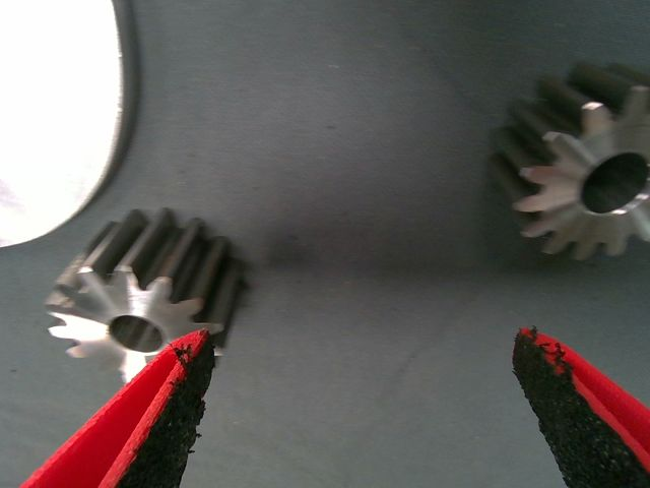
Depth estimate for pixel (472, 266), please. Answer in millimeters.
Depth: 131 millimeters.
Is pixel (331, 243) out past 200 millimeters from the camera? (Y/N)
N
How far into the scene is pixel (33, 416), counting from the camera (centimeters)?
The camera is 19.0 centimeters from pixel (33, 416).
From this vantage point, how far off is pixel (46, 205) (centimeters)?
It's 11.2 centimeters away.
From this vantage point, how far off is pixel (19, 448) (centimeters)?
It's roughly 20.8 centimeters from the lens.
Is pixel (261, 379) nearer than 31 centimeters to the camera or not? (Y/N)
Y
